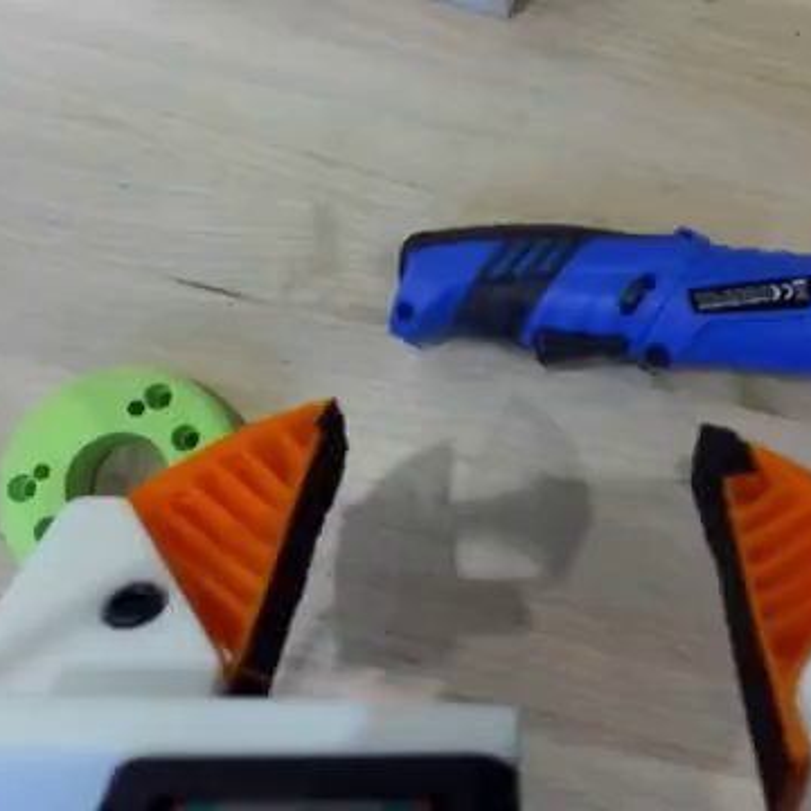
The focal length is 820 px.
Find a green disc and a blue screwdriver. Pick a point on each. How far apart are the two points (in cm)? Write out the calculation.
Green disc: at (125, 404), depth ≈ 30.5 cm
Blue screwdriver: at (586, 293), depth ≈ 29.5 cm
Difference in the image plane ≈ 17.4 cm
Depth difference = 30.5 - 29.5 = 1.0 cm
Straight-line distance = √(difference in the image plane² + depth difference²) = √(17.4² + 1.0²) = 17.4 cm
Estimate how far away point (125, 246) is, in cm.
33.8
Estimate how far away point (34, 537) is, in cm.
29.7
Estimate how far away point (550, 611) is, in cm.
31.2
